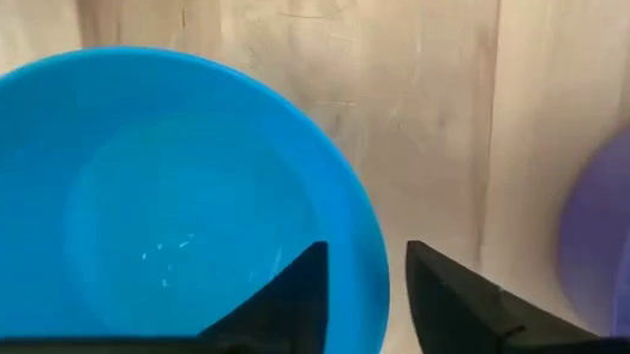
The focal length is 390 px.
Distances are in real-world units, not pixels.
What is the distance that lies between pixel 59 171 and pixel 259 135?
0.199 ft

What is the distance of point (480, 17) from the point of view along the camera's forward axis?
130 mm

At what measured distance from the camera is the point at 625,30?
5.11 inches

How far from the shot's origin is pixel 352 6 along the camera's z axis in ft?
0.427

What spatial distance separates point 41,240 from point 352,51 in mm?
117

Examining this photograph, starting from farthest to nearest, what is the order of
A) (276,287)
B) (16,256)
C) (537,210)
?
(537,210)
(16,256)
(276,287)

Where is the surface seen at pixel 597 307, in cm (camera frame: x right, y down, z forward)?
(8.5, 3.9, 11.0)

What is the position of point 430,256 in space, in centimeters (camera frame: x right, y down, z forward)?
(2.8, 1.9, 9.2)

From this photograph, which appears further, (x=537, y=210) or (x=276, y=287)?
(x=537, y=210)

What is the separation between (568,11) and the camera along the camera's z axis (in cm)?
12.9

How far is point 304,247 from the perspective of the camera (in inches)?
5.26

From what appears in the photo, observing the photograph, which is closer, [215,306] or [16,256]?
[16,256]

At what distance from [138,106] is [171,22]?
0.123ft

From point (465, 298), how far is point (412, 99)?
8.1cm

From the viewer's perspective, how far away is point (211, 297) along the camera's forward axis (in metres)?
0.140

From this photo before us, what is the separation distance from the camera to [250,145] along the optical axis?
0.127 meters

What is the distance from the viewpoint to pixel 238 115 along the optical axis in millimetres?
119

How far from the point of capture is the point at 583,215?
11.7 centimetres

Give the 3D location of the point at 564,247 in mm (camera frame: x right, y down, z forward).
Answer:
(87, 25, 129)

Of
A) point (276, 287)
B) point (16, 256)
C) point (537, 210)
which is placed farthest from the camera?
point (537, 210)

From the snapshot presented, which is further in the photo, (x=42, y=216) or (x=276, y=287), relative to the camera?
(x=42, y=216)

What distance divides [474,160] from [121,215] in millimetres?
124

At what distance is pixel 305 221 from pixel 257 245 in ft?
0.063
